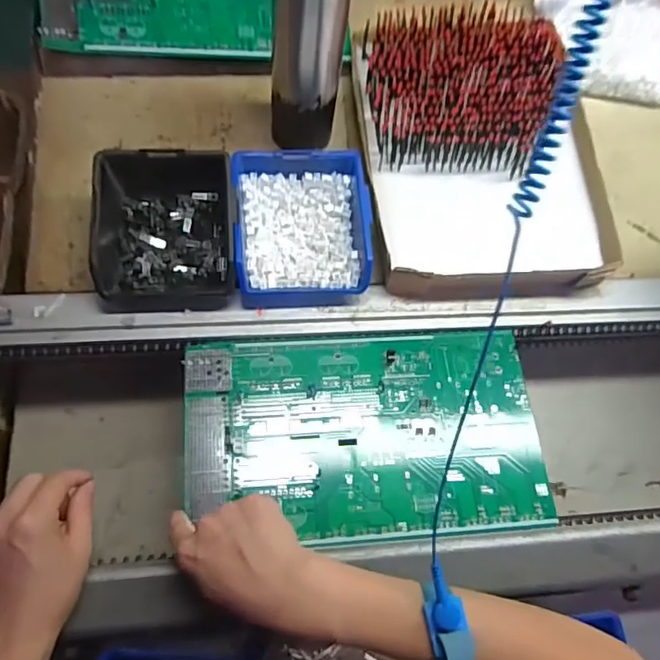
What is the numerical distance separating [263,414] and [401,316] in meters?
0.159

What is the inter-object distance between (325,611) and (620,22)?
26.78 inches

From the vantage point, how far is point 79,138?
0.572m

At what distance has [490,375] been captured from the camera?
1.694ft

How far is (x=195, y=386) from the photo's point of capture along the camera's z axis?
1.595ft

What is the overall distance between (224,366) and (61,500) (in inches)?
6.66

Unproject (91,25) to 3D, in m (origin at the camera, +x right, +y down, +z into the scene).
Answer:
(-0.232, -0.294, 0.575)

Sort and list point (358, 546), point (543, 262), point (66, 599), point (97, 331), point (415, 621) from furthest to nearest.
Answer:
point (543, 262) → point (97, 331) → point (358, 546) → point (66, 599) → point (415, 621)

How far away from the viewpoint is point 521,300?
1.788 feet

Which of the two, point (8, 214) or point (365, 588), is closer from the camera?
point (365, 588)

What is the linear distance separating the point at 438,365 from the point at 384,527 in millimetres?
156

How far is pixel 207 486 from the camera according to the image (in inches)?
17.67

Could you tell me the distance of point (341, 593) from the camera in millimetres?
338

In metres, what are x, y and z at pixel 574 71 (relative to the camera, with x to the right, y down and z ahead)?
(0.092, -0.096, 0.219)

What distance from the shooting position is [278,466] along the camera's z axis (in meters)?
0.461

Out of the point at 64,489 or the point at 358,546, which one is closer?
the point at 64,489

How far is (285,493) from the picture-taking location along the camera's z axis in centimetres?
45.1

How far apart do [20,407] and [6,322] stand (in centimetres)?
12.6

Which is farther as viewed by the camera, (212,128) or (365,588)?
(212,128)

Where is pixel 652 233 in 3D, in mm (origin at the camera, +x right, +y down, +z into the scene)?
(350, -102, 615)

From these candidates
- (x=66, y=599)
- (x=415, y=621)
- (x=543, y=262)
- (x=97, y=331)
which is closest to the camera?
(x=415, y=621)

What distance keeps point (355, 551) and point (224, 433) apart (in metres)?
0.146

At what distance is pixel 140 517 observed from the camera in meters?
0.523
